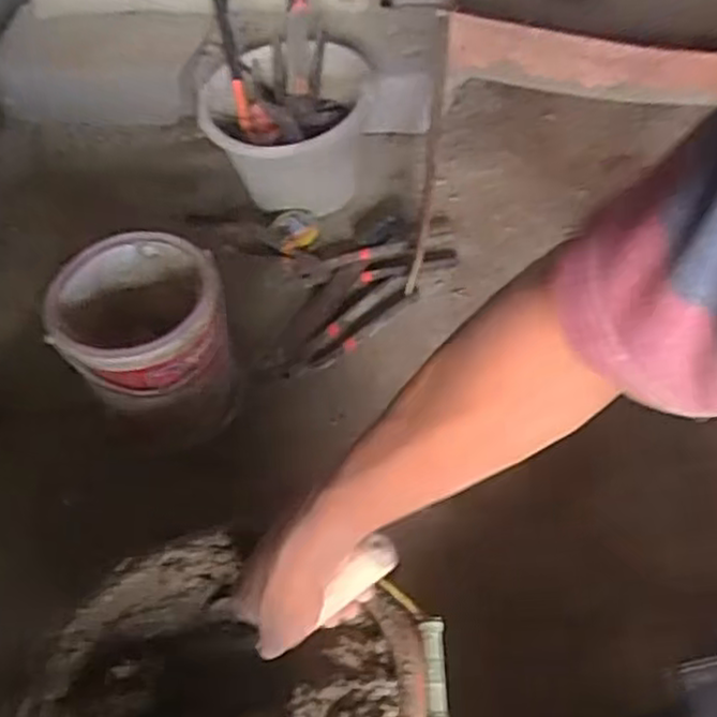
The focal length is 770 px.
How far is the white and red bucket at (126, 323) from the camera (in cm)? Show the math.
Edges: (41, 322), (227, 322)
Physical span: about 21.2 cm
Span in pixels = 227 - 41 = 186 px
Depth = focal length * physical span / span in pixels = 770 * 21.2 / 186 = 87.8 cm
